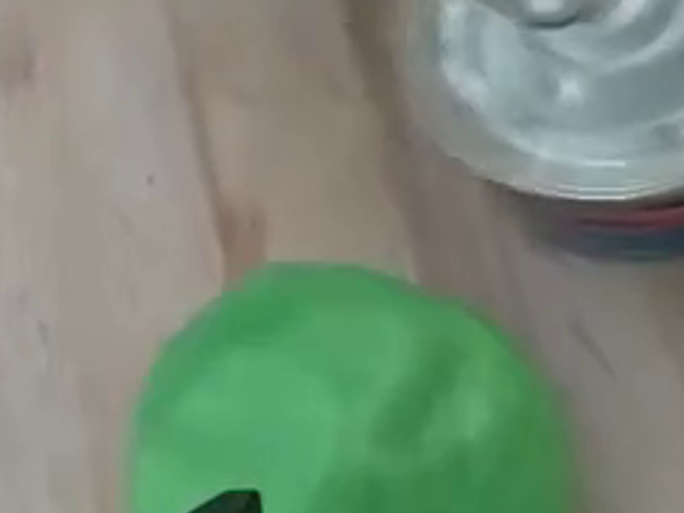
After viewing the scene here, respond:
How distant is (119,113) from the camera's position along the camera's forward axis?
0.264 metres

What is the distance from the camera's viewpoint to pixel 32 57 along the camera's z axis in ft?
0.934

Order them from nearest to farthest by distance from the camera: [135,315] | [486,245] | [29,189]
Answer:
[486,245], [135,315], [29,189]

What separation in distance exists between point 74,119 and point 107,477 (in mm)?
105

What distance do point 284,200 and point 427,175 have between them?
38 mm

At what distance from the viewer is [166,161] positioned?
0.252 m

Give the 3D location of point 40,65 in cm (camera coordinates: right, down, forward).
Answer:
(-8.8, -5.5, 28.2)

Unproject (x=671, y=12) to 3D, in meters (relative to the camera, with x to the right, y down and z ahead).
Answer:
(0.060, -0.044, 0.167)

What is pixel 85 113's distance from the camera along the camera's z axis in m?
0.269

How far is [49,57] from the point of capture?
0.282m

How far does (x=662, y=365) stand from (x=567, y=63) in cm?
6.5

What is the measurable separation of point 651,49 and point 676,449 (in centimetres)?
7.8

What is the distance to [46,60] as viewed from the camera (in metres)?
0.282

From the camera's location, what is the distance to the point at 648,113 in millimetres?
161

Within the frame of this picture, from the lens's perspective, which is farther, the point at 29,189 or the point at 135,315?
the point at 29,189

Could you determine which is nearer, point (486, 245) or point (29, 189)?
point (486, 245)

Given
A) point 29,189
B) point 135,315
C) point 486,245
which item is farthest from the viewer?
point 29,189

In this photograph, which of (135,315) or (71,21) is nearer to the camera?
(135,315)

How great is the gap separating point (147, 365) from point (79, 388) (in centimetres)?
2.1

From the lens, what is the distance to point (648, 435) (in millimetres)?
180

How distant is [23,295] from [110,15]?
0.281 ft

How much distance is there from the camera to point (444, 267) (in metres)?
0.210

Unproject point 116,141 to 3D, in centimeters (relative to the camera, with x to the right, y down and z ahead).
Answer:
(-6.2, -3.1, 26.1)
